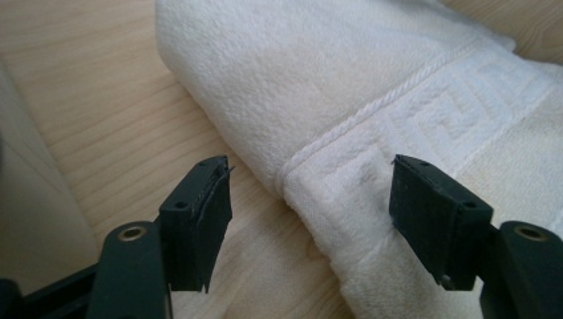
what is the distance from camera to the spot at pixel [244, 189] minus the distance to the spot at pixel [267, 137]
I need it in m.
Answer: 0.033
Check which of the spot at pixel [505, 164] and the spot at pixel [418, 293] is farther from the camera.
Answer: spot at pixel [505, 164]
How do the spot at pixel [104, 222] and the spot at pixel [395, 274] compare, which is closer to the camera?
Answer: spot at pixel [395, 274]
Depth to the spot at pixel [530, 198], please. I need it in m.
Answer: 0.115
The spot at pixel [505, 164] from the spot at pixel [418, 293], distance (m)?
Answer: 0.072
